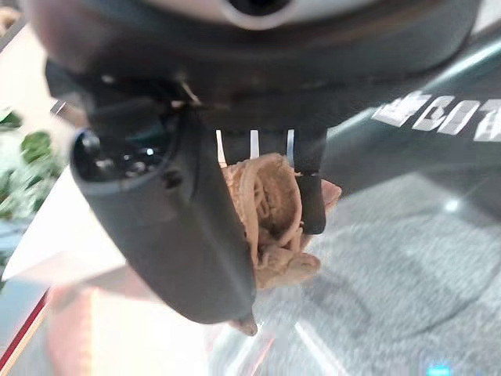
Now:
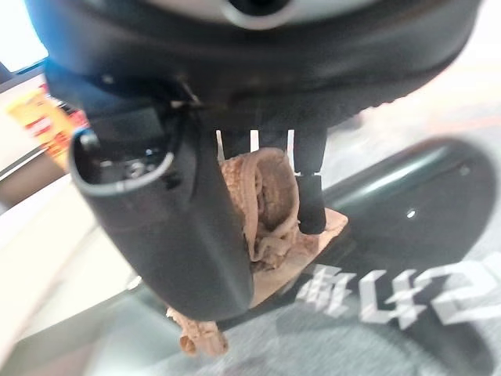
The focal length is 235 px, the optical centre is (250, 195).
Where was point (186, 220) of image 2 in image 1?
on the gripper
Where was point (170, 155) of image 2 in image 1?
moved
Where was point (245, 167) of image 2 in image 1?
moved
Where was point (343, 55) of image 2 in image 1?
on the gripper
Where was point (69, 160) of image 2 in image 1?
on the gripper
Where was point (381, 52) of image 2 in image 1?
on the gripper
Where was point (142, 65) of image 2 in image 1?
on the gripper
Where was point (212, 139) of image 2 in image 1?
on the gripper
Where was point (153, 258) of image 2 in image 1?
on the gripper
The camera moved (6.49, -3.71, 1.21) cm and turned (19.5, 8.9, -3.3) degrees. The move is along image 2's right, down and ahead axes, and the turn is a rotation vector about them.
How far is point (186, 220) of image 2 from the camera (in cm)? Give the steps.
Match in image 1: it moves with the camera, so can't triangulate
Depth ~ 6.1 cm
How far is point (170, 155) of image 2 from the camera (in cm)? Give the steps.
Match in image 1: it moved, so can't triangulate
Depth ~ 5.4 cm
